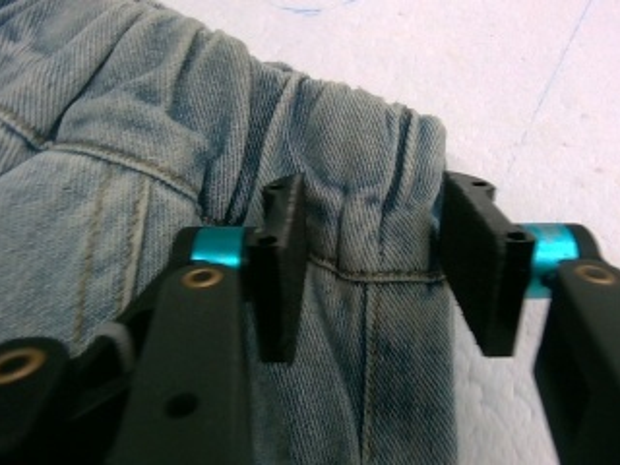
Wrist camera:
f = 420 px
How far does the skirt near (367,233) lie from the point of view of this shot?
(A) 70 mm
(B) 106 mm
B
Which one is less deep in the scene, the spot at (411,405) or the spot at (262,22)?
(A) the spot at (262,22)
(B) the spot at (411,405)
B
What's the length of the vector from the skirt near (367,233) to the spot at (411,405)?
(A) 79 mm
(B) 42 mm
B
